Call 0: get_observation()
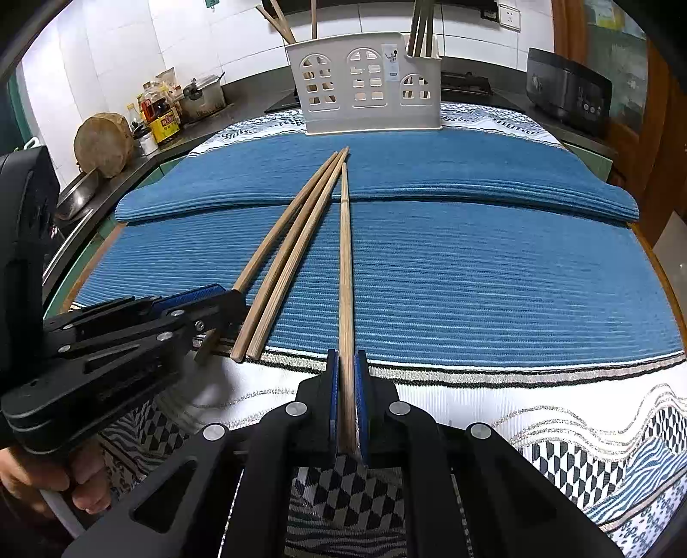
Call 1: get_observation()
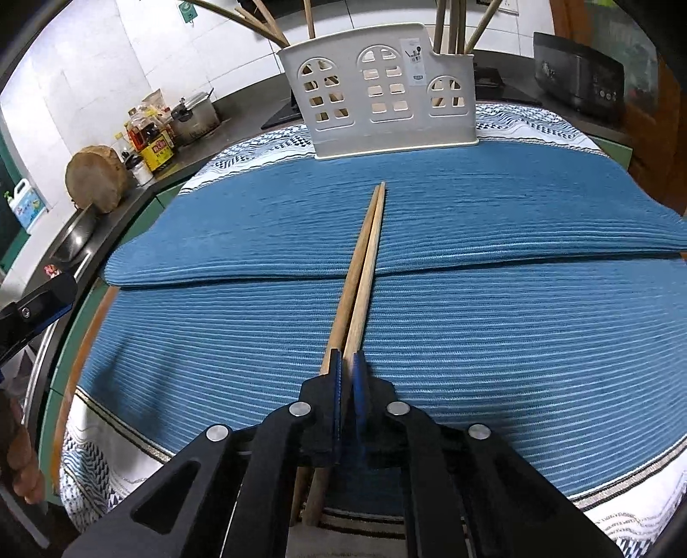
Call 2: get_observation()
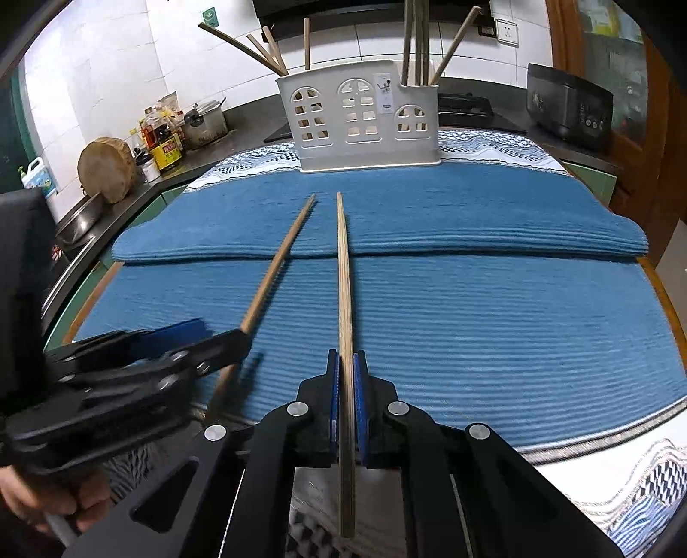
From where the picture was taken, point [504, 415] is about 10.9 cm away.
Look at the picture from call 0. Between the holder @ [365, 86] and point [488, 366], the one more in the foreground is point [488, 366].
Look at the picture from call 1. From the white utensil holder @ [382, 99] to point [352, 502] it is 30.9 cm.
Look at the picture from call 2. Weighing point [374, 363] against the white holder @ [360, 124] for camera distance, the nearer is point [374, 363].
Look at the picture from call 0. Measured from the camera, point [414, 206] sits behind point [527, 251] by 4.4 cm.
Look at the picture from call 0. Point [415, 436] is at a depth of 6.5 cm.
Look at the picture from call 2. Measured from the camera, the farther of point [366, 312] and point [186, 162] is point [186, 162].
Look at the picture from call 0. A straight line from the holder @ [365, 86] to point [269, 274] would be 27.1 cm long.
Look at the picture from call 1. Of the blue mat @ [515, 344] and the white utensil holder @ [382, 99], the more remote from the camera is the white utensil holder.
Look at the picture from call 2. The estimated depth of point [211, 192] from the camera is 37.3 cm.
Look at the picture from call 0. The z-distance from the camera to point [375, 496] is 8.9 cm.
